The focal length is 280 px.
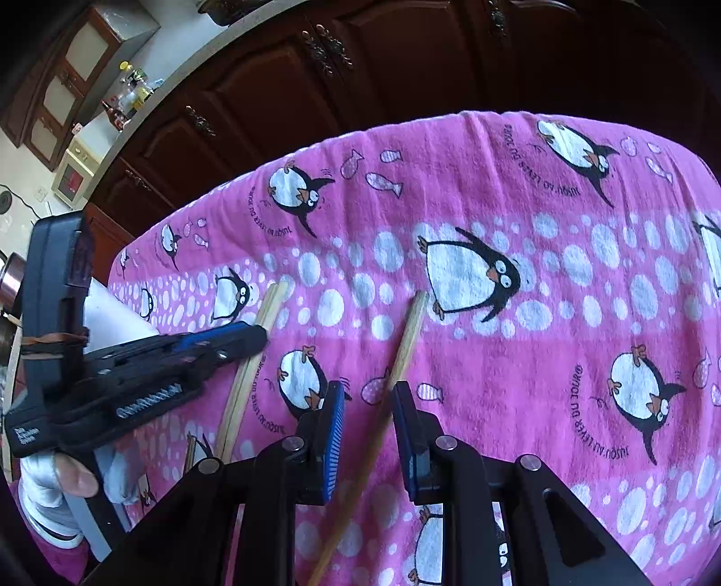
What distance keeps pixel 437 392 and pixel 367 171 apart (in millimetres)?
137

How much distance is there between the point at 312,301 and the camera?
18.2cm

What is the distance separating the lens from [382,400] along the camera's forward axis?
0.139 m

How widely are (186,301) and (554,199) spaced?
32.5cm

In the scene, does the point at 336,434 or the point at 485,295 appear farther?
the point at 485,295

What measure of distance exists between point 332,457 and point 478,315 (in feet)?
0.328

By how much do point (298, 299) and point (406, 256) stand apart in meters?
0.079

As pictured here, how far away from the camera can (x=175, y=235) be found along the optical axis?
0.817 ft

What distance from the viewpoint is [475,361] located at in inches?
5.06

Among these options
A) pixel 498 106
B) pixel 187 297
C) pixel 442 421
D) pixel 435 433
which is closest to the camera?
pixel 435 433

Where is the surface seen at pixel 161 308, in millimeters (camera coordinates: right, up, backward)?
(-246, 15, -275)

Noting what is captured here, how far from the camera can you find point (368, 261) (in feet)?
0.555

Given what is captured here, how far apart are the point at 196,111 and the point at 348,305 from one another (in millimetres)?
841

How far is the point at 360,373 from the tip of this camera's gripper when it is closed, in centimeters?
2.2

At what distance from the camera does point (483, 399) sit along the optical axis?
0.119 metres

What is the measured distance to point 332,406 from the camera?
0.327ft

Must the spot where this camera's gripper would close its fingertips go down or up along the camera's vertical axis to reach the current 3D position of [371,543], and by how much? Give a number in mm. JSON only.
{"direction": "down", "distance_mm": 74}

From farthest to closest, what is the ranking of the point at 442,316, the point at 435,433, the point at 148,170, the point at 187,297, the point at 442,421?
the point at 148,170, the point at 187,297, the point at 442,316, the point at 442,421, the point at 435,433

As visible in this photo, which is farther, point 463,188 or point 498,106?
point 498,106

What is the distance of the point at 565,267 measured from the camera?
0.381ft

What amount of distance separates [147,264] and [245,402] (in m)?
0.277

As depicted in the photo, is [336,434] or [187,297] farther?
[187,297]

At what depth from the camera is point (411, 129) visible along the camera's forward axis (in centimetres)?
14.3

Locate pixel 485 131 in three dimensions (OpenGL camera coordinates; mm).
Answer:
(73, 112, -125)

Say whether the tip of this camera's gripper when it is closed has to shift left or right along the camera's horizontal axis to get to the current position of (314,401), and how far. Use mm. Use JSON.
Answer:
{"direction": "left", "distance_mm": 29}

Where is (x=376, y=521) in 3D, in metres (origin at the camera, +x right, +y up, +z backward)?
(0.006, -0.098, -0.110)

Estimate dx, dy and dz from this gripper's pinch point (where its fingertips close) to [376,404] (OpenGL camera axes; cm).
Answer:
(0.6, -0.7, -1.0)
